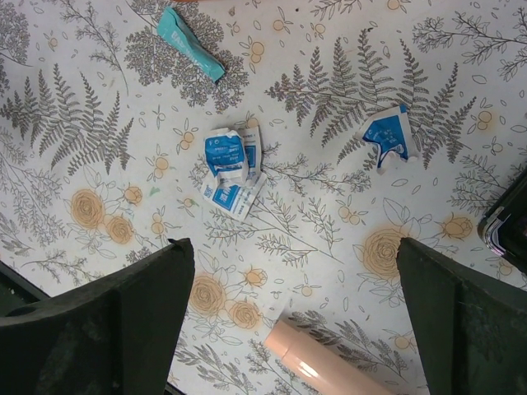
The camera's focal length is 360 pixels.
Starting a slow downward pan at the top of the picture, which would a viewer see before the other: the torn blue packet at (384, 131) or the teal packet at (174, 30)?
A: the teal packet B: the torn blue packet
A: the teal packet
Which way, right or left in the image, would the torn blue packet at (384, 131) be shoved if the teal packet at (174, 30) were pushed straight into it?
A: right B: left
A: right
If a line-scan sensor read this frame column by column starting from the right edge, which would it capture first, the torn blue packet at (384, 131) or the teal packet at (174, 30)?
A: the torn blue packet B: the teal packet
A: the torn blue packet
